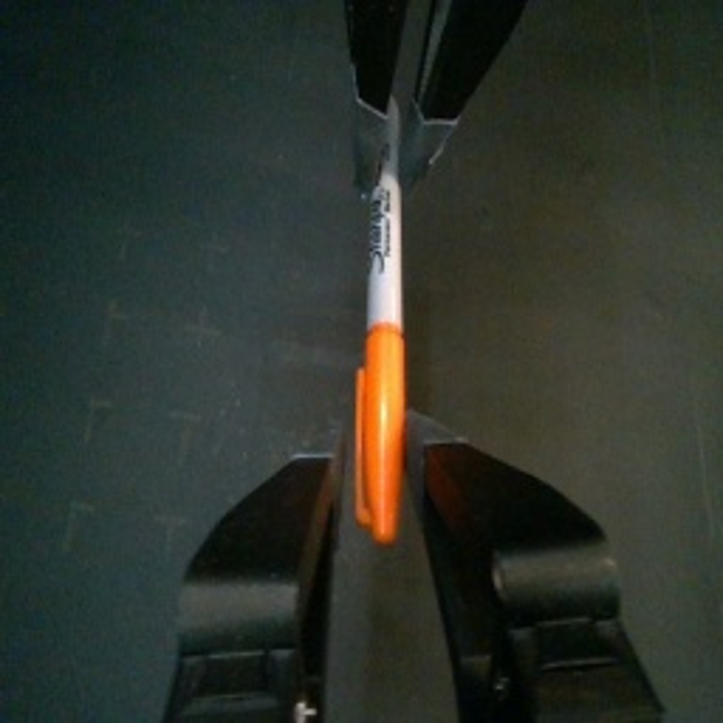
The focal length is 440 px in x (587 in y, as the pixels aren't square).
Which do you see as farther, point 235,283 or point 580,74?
point 580,74

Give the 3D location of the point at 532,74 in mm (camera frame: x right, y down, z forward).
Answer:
(120, -153, 306)

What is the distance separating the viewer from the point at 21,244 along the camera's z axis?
24.7 cm

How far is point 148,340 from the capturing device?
0.797 feet

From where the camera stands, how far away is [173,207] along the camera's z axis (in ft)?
0.85

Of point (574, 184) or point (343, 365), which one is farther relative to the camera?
point (574, 184)

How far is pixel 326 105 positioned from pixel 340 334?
117mm

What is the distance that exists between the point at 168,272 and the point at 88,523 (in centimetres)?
10.8

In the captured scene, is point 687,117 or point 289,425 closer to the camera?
point 289,425

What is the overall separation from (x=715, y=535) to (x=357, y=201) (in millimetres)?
255

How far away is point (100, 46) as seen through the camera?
0.913 feet

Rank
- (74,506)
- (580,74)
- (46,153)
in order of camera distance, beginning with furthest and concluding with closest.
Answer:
(580,74)
(46,153)
(74,506)

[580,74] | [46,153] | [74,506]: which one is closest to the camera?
[74,506]

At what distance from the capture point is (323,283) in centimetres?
25.9

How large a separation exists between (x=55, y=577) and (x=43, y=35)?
0.810ft

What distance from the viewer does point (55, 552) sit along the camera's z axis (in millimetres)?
217

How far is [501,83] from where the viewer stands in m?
0.30

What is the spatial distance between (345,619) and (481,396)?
4.63 inches

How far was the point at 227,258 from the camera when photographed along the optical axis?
0.26 metres

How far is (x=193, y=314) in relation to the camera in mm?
248

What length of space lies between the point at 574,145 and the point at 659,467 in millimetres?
165

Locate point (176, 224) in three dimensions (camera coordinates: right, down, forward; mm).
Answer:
(-108, -63, 258)

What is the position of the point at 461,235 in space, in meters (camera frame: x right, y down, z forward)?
(0.063, -0.061, 0.275)
